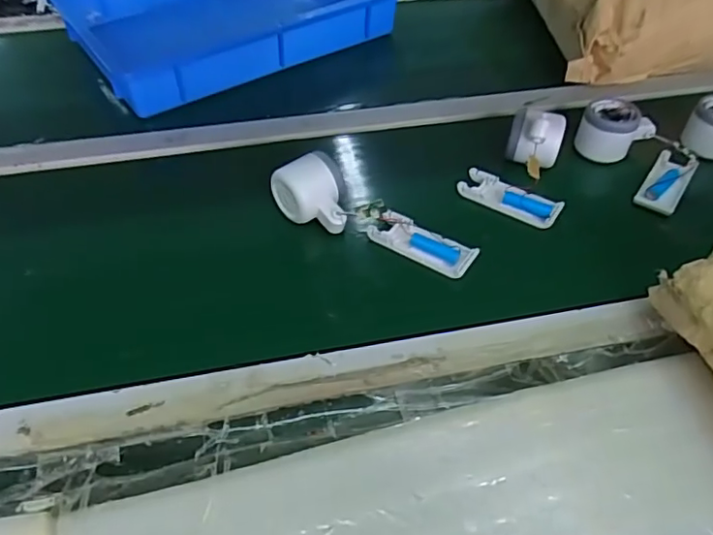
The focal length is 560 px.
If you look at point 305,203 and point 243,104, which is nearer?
point 305,203

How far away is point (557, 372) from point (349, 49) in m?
0.584

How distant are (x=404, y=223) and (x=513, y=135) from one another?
0.166 meters

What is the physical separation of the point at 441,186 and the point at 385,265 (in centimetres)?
11.3

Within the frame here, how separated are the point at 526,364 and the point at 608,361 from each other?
67 mm

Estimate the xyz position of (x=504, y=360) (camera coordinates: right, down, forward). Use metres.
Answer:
(0.121, 0.076, 0.462)

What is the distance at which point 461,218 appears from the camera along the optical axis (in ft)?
1.885

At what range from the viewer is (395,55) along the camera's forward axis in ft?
2.757

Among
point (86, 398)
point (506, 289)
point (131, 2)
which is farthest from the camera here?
point (131, 2)

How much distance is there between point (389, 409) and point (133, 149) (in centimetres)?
42.9

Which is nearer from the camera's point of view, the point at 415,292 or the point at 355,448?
the point at 355,448

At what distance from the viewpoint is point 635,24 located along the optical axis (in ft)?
2.175

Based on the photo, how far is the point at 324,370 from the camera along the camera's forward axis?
0.453 metres

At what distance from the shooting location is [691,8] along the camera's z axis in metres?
0.657

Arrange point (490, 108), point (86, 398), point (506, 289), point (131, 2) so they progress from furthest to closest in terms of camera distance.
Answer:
point (131, 2) → point (490, 108) → point (506, 289) → point (86, 398)

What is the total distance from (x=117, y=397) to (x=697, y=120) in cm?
65.9

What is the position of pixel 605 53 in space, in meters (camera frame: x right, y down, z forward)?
(0.302, -0.258, 0.681)

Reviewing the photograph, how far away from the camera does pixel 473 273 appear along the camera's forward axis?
53.5cm

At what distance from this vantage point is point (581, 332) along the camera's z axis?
1.577 feet

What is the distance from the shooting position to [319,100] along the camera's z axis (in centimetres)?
82.8

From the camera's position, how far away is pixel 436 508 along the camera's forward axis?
0.379m

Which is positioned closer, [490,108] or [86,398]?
[86,398]

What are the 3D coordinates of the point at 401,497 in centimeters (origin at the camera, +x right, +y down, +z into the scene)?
(3.1, 15.6, 38.2)
